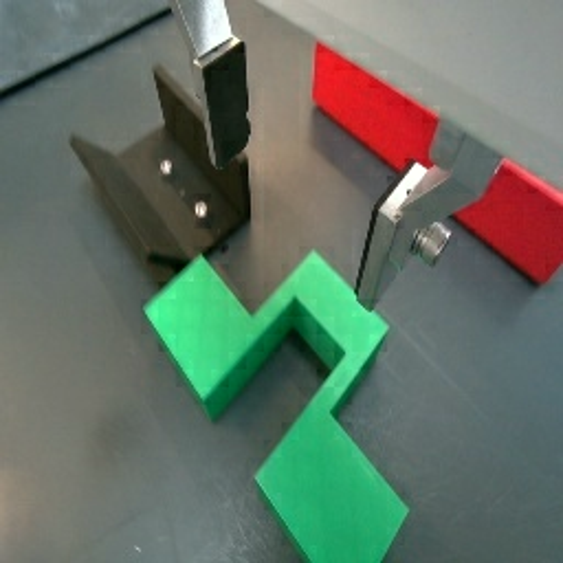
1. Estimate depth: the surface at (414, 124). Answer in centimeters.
Approximately 26.6 cm.
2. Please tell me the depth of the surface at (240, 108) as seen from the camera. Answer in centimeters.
Approximately 16.6 cm.
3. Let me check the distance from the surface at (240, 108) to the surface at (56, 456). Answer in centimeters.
Approximately 18.4 cm.
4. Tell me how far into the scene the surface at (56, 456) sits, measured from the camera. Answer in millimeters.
Approximately 201 mm.
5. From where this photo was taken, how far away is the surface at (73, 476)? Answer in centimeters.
Approximately 19.6 cm.
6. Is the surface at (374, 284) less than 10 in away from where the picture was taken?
Yes.
